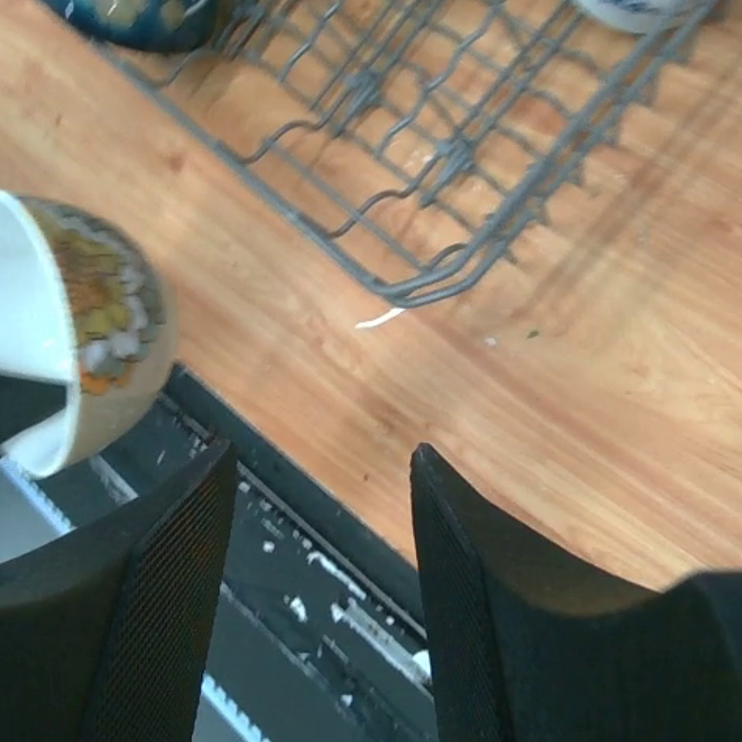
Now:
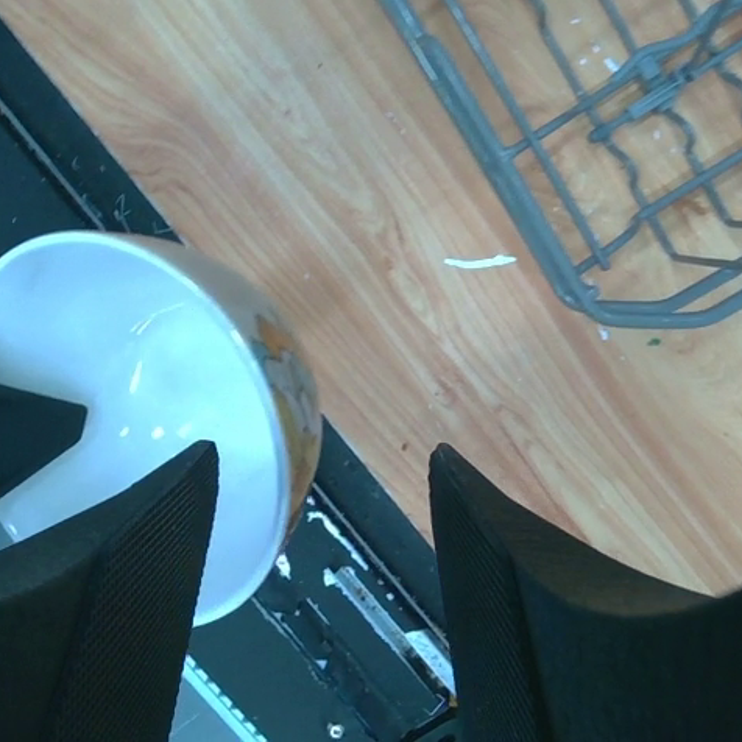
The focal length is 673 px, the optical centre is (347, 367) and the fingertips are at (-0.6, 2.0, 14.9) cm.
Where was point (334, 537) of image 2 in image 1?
[331, 572]
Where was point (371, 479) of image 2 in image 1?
[356, 519]
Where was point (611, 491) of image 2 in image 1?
[546, 472]
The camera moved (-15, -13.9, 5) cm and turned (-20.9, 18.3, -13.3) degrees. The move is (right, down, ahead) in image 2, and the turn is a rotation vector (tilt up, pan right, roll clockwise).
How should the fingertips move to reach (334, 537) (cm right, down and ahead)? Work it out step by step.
In image 1: (331, 572)
Lens distortion: small
With the camera's turn undone = (331, 572) rotated by (20.9, -18.3, 13.3) degrees = (91, 290)
Shift in y = 290 - 537 = -247 px
Pixels from centre = 290 - 367 = -77 px
Depth = (focal length * move down - pixels from centre * move ahead) / shift = (673 * (-13.9) - (-77) * 5) / (-247) = (-9354.7 - (-385)) / (-247) = -8969.7 / (-247) = 36.3 cm
Right of the camera = (x - centre x) * depth / focal length = (334 - 347) * 36.3 / 673 = -0.7 cm
Down from the camera = (y - centre y) * depth / focal length = (537 - 367) * 36.3 / 673 = 9.2 cm
From the fingertips = (right, down, depth) - fingertips = (-0.7, 9.2, 36.3) - (-0.6, 2.0, 14.9) = (-0.1, 7.2, 21.4) cm
Would closing now pinch that exact spot? no
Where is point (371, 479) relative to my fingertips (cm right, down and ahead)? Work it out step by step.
In image 1: (356, 519)
Lens distortion: small
With the camera's turn undone = (356, 519) rotated by (20.9, -18.3, 13.3) degrees = (127, 243)
Shift in x = 127 - 371 = -244 px
Pixels from centre = 127 - 347 = -220 px
Depth = (focal length * move right - pixels from centre * move ahead) / shift = (673 * (-15) - (-220) * 5) / (-244) = (-10095 - (-1100)) / (-244) = -8995 / (-244) = 36.9 cm
Right of the camera = (x - centre x) * depth / focal length = (371 - 347) * 36.9 / 673 = 1.3 cm
Down from the camera = (y - centre y) * depth / focal length = (479 - 367) * 36.9 / 673 = 6.1 cm
From the fingertips = (right, down, depth) - fingertips = (1.3, 6.1, 36.9) - (-0.6, 2.0, 14.9) = (1.9, 4.1, 22.0) cm
Would closing now pinch that exact spot? no
